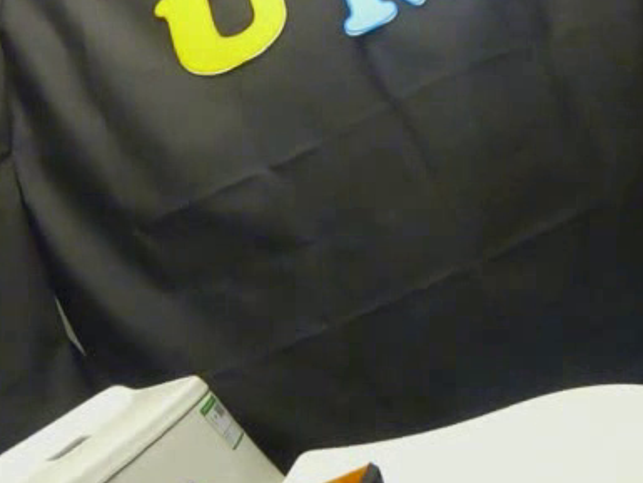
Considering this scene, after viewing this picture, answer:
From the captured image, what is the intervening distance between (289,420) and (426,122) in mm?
783

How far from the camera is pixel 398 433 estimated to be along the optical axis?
3.710 ft

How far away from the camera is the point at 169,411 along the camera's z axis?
1.567 ft

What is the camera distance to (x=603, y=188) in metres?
0.950

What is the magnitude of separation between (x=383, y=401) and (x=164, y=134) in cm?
79.8

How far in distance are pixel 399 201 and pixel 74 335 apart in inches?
34.74

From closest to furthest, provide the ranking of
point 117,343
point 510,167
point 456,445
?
1. point 456,445
2. point 510,167
3. point 117,343

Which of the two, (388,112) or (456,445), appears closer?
(456,445)

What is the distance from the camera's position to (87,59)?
3.844 feet

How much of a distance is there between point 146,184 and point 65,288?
37.2 centimetres

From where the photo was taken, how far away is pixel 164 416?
0.468 m

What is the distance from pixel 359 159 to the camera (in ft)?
3.462

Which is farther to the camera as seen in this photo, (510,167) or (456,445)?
(510,167)

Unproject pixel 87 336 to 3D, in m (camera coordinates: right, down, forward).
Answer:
(-0.601, 0.253, 1.262)

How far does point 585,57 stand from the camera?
92.3 cm

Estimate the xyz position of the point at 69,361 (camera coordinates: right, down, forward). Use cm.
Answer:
(-63.4, 30.9, 119.7)

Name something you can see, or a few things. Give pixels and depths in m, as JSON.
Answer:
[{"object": "tank", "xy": [101, 482], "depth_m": 0.360}]

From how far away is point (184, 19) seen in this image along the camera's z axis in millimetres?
1115
